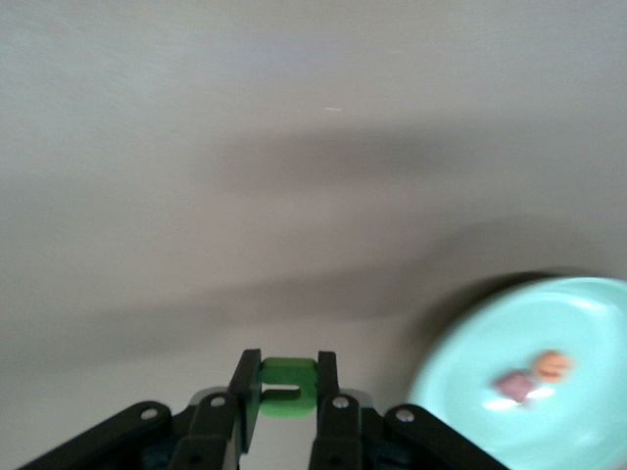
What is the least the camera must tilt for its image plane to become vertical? 70 deg
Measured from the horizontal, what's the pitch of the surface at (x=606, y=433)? 29 deg
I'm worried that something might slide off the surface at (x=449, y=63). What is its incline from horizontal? 0 deg
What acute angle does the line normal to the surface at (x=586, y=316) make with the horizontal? 85 deg
